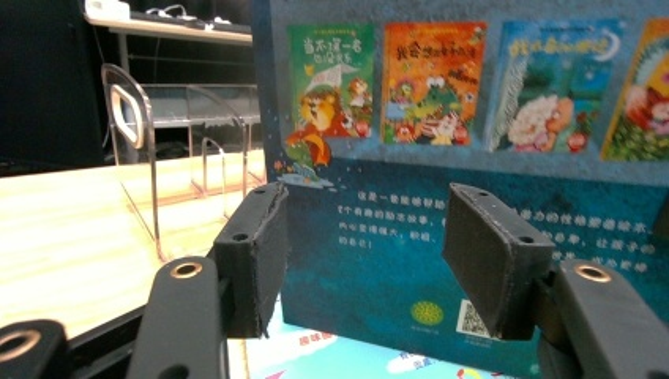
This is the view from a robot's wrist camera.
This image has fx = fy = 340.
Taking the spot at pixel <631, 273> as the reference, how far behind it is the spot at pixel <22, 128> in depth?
1258 millimeters.

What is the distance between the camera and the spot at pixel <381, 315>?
218 millimeters.

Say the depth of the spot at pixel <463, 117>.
157 millimeters.

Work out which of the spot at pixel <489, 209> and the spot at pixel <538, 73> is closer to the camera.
The spot at pixel <489, 209>.

